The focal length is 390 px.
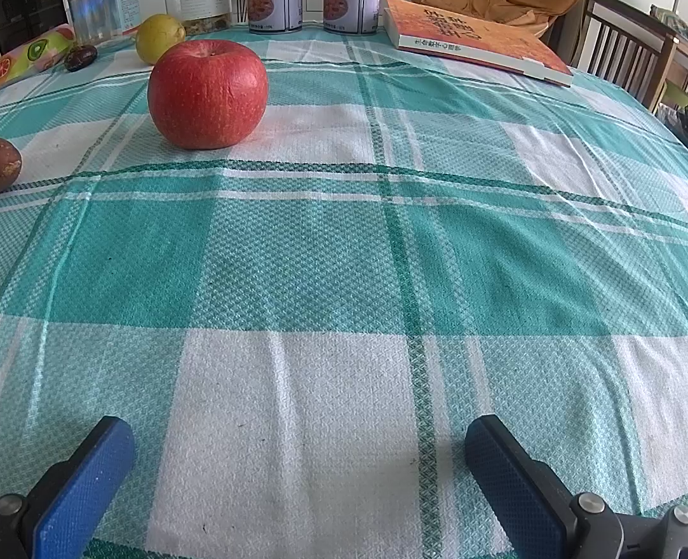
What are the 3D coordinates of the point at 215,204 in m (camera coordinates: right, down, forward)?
(-0.057, -0.035, 0.168)

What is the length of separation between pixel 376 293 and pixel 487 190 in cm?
9.8

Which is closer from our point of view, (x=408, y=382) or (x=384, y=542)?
(x=384, y=542)

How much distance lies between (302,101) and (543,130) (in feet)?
0.59

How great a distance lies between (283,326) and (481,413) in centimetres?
7.2

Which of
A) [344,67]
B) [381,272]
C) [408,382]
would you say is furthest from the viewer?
[344,67]

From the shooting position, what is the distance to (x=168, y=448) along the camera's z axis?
9.8 centimetres

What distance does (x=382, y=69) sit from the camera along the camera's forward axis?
0.30 m

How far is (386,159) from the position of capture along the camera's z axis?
7.92 inches

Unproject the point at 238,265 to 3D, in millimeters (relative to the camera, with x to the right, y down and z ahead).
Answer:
(-40, -5, 146)

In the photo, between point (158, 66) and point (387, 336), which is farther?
point (158, 66)

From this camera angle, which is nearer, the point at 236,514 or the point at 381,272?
the point at 236,514

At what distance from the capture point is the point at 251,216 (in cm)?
16.5

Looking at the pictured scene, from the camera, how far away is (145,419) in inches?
4.04

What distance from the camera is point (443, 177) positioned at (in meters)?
0.20

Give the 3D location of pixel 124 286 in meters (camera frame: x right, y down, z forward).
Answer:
(-0.085, 0.002, 0.135)

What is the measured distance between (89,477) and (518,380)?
13.3cm

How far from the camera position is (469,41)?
336mm

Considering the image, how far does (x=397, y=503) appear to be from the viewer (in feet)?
0.31

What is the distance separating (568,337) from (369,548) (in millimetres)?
109

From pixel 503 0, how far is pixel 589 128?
189.9cm

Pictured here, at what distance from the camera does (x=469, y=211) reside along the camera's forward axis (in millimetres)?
179

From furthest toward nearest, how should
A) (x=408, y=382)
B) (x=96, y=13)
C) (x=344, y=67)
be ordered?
(x=96, y=13)
(x=344, y=67)
(x=408, y=382)
